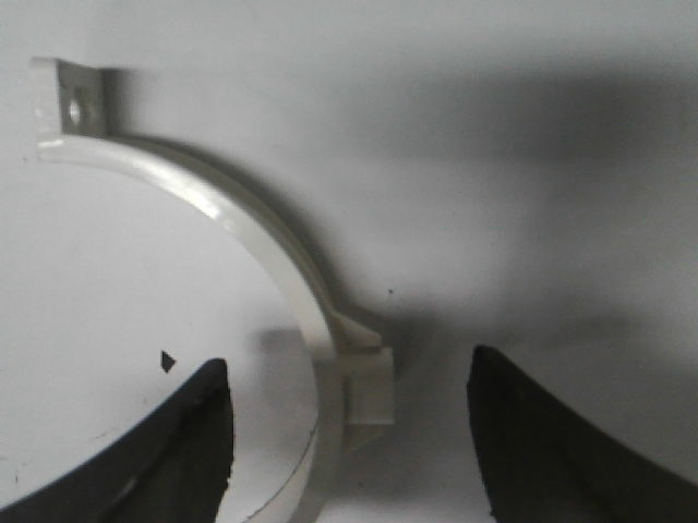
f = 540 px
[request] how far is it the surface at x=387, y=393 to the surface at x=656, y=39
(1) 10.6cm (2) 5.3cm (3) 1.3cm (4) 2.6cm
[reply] (1)
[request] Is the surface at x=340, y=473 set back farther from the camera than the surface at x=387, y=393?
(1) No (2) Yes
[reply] (2)
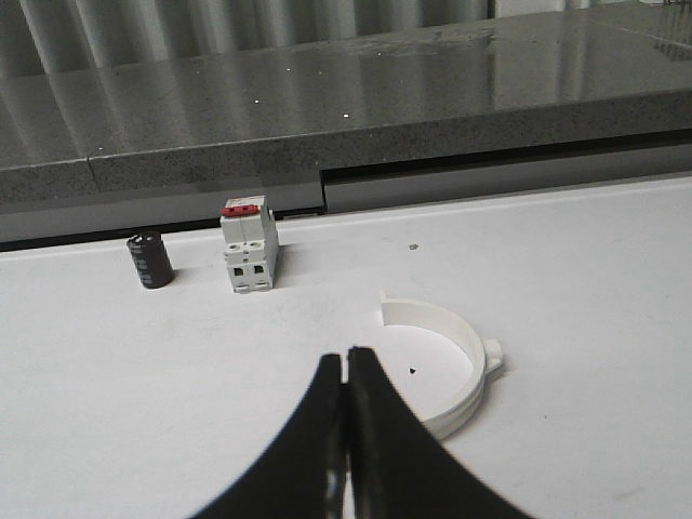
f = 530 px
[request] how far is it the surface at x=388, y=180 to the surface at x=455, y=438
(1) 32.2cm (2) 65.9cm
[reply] (1)
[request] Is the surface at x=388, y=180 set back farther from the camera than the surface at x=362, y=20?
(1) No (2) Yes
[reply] (1)
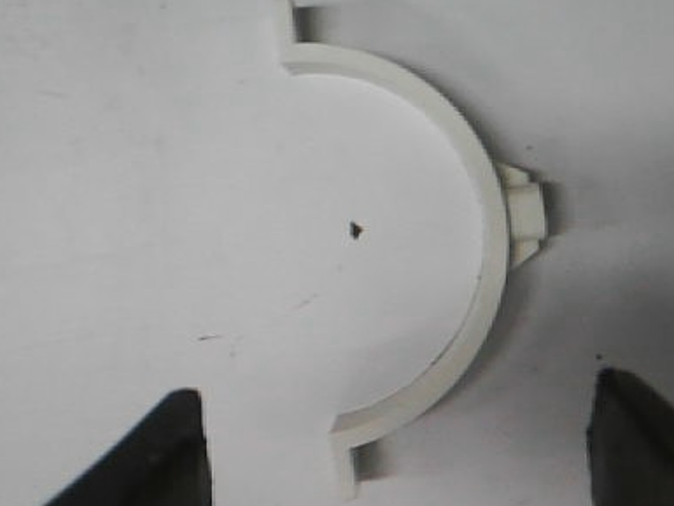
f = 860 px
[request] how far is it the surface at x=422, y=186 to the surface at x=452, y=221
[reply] 1.5cm
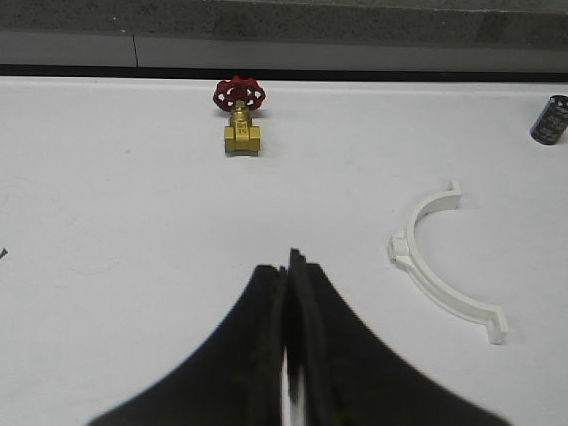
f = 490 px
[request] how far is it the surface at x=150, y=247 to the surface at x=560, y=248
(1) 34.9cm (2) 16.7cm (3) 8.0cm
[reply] (1)
